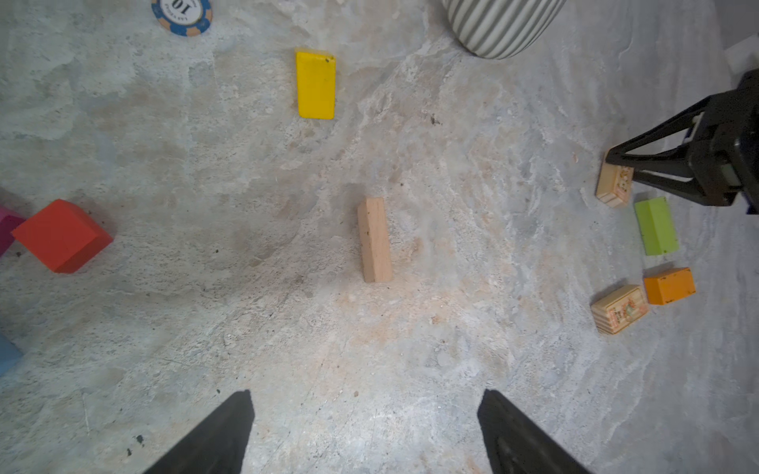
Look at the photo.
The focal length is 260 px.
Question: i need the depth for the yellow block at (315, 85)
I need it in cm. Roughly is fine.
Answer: 21 cm

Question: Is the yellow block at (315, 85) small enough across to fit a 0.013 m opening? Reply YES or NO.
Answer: NO

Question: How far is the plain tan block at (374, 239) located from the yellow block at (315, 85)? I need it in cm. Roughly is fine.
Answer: 12 cm

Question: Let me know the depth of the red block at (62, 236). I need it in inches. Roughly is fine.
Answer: 6 in

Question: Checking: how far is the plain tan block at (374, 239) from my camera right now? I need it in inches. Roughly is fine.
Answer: 8 in

